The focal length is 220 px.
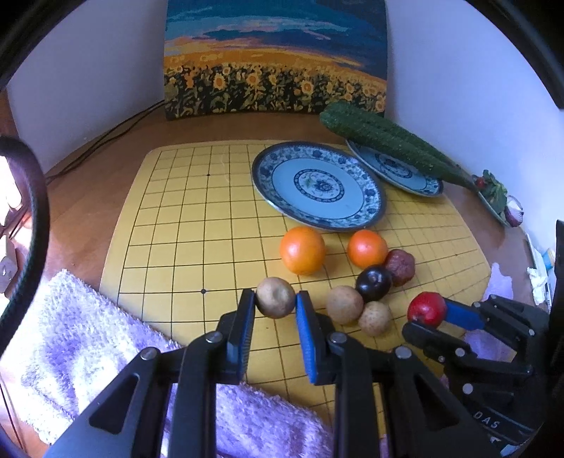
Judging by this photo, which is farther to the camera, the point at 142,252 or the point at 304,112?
the point at 304,112

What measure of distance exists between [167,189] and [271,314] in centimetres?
16.7

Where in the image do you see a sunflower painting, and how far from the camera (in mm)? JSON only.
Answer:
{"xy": [274, 60], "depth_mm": 298}

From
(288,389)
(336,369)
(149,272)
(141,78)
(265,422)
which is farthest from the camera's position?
(141,78)

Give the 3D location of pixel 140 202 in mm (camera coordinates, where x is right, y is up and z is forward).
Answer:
(-133, 38, 187)

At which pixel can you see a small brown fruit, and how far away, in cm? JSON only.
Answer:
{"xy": [275, 297], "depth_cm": 10.8}

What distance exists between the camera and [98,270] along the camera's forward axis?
138 mm

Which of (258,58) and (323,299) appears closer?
(323,299)

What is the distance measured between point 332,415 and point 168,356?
107mm

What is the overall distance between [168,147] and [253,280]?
223 mm

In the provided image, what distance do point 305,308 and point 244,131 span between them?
28.4 centimetres

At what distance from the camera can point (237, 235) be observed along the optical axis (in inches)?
6.87

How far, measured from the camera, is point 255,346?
0.409 ft

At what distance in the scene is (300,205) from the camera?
19.7 cm

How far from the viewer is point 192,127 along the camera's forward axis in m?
0.300

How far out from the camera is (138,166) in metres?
0.227

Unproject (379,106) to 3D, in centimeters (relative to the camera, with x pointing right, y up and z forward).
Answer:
(25.5, 31.7, 39.6)

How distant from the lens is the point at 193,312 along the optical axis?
5.21 inches

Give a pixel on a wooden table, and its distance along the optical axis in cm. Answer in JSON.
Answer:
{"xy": [91, 183], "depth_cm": 20.3}

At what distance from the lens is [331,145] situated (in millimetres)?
293
